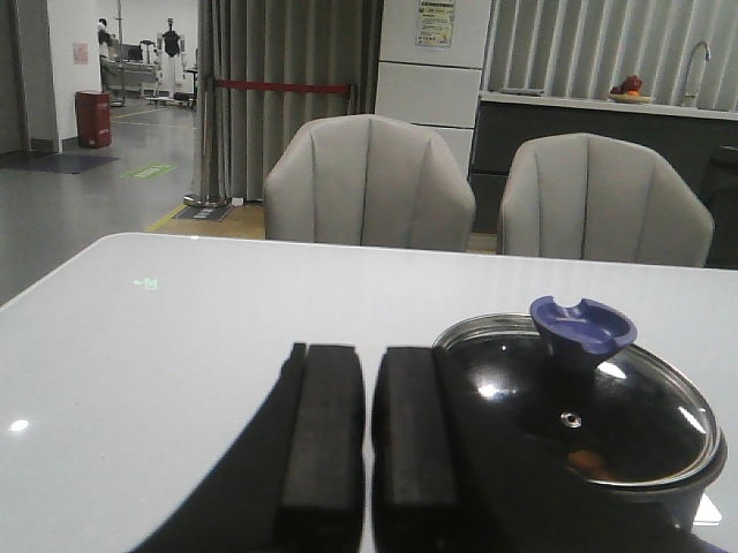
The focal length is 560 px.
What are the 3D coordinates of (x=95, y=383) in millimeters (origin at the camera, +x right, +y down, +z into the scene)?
(-232, 112, 481)

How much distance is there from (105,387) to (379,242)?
95.2 centimetres

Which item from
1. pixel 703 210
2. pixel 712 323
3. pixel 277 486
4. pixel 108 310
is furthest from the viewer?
pixel 703 210

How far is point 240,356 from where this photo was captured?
1.787ft

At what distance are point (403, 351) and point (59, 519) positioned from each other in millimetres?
332

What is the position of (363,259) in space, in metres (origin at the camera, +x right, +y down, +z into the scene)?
(-0.009, 0.014, 0.842)

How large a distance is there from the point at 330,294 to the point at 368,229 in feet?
2.28

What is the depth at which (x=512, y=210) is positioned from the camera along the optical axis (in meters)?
1.25

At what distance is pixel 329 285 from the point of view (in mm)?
735

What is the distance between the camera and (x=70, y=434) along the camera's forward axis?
416 millimetres

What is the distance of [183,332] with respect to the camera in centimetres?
57.7

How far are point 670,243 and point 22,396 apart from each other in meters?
1.28

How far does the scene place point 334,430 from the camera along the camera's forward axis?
0.09 metres

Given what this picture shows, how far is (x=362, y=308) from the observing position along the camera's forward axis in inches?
26.55

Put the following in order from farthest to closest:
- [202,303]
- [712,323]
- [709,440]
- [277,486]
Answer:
[712,323], [202,303], [709,440], [277,486]

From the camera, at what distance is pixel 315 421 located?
8.9 cm

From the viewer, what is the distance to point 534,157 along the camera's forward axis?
1342 millimetres

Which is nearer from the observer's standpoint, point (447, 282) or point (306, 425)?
point (306, 425)

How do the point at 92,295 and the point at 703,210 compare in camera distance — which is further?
the point at 703,210

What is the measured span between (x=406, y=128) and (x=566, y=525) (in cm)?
136.0

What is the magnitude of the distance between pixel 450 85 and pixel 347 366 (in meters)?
3.22

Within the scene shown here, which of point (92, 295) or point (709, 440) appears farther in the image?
point (92, 295)

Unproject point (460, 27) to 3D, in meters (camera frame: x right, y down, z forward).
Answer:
(0.487, -1.204, 3.059)
